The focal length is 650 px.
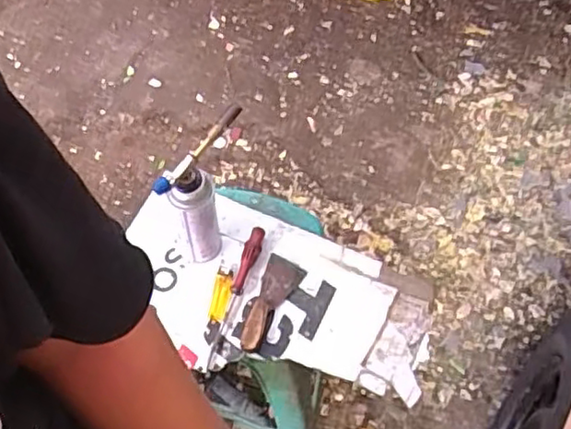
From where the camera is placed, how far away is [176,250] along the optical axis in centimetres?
95.4

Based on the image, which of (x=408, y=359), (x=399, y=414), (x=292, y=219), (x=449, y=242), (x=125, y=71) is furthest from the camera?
(x=125, y=71)

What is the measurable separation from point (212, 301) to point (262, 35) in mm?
895

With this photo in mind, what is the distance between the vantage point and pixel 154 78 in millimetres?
1575

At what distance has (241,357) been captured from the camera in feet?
2.949

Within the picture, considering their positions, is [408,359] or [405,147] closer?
[408,359]

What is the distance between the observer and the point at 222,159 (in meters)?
1.519

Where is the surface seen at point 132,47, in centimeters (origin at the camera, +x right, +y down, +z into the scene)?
(-39.0, -42.4, 161.0)

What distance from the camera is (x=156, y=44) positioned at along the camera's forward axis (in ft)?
5.312

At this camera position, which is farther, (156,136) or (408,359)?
(156,136)

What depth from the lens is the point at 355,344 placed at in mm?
897

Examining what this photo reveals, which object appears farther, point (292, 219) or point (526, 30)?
point (526, 30)

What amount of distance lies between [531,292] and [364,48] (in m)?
0.683

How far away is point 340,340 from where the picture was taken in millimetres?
901

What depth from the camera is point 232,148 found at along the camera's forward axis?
5.010ft

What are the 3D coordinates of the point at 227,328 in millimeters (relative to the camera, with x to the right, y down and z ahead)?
(-81, 158, 914)

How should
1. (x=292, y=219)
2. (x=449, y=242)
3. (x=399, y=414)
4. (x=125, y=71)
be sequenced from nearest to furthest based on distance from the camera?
(x=292, y=219) → (x=399, y=414) → (x=449, y=242) → (x=125, y=71)

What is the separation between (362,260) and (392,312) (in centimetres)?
8.7

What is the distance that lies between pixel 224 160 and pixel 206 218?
590 millimetres

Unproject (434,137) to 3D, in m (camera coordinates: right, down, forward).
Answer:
(0.336, -0.178, 1.525)

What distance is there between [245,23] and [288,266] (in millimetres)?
900

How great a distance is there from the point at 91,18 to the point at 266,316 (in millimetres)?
1094

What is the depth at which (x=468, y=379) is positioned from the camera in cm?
132.0
